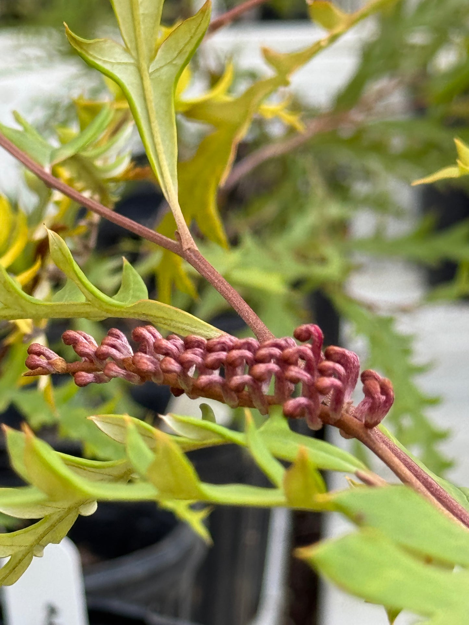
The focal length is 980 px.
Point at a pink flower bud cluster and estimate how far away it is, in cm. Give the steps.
Position in the image: (231, 369)
Edges: (29, 349), (391, 389)
Span in the image = √((391 − 29)² + (389 − 349)²) = 364 px
True span ≈ 4.5 cm
Depth = focal length × true span ÷ span in the image = 980 × 4.5 ÷ 364 = 12.1 cm
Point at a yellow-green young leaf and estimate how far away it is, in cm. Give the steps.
Position in the image: (209, 177)
Edges: (162, 299), (262, 80)
Span in the image = √((262 − 162)² + (299 − 80)²) = 241 px
True span ≈ 3.9 cm
Depth = focal length × true span ÷ span in the image = 980 × 3.9 ÷ 241 = 15.9 cm
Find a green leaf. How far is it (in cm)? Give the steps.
Position in the image: (401, 376)
Edges: (334, 290), (443, 470)
Span in the image = √((443 − 334)² + (470 − 290)²) = 210 px
True span ≈ 4.7 cm
Depth = focal length × true span ÷ span in the image = 980 × 4.7 ÷ 210 = 21.9 cm
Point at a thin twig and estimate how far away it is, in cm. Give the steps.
Position in the image: (312, 131)
Edges: (223, 187), (401, 82)
Span in the image = √((401 − 223)² + (187 − 82)²) = 207 px
True span ≈ 5.3 cm
Depth = focal length × true span ÷ span in the image = 980 × 5.3 ÷ 207 = 25.1 cm
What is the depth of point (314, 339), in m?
0.120
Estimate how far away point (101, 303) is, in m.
0.127
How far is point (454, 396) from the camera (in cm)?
35.4
